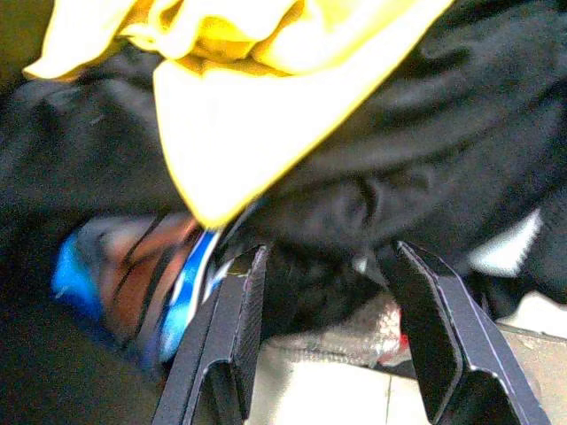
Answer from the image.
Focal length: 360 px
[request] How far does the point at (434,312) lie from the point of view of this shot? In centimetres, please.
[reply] 7.9cm.
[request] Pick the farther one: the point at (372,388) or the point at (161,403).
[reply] The point at (372,388).
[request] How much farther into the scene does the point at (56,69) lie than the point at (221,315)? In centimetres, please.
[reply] 10.7cm.
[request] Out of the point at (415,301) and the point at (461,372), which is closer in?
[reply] The point at (461,372).
